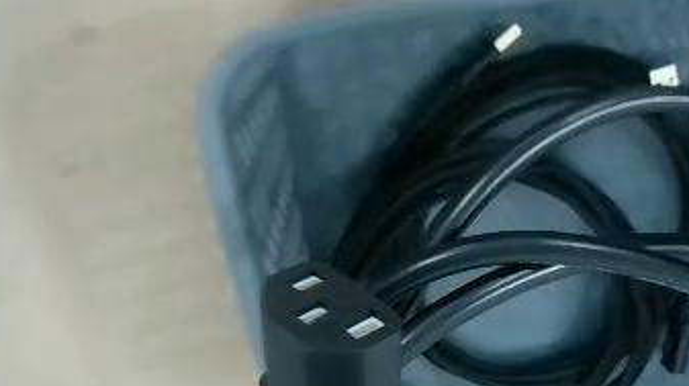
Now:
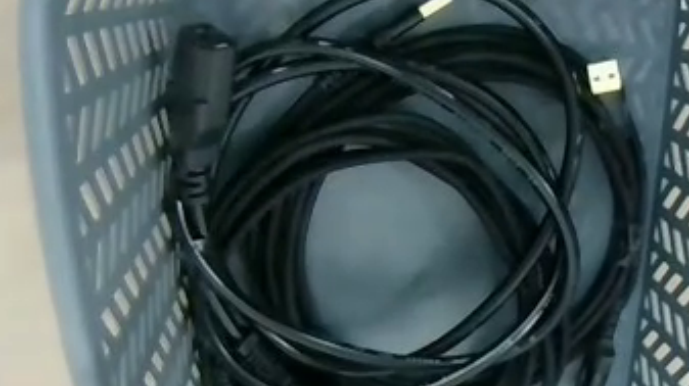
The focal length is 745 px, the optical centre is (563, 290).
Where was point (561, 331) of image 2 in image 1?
[651, 308]
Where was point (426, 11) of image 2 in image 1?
[501, 45]
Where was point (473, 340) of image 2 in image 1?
[577, 323]
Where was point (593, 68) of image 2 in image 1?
[655, 74]
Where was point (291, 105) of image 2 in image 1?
[399, 142]
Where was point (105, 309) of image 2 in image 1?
hidden
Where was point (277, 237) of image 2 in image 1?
[400, 259]
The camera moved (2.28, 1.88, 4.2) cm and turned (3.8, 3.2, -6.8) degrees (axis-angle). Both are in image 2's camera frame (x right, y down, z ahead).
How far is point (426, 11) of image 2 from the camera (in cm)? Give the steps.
Same point in image 1: (501, 45)
Lens distortion: too large to triangulate
Depth by eye: about 26.0 cm
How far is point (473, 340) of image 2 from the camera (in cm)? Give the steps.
Same point in image 1: (577, 323)
Lens distortion: small
With the camera's turn undone = (577, 323) rotated by (-3.8, -3.2, 6.8) degrees = (528, 372)
Shift in x = 528 - 473 = 55 px
Pixels from centre = 528 - 563 = -35 px
Depth = (focal length * move right - pixels from centre * move ahead) / shift = (745 * 2.28 - (-35) * 4.2) / 55 = (1698.6 - (-147)) / 55 = 1845.6 / 55 = 33.6 cm
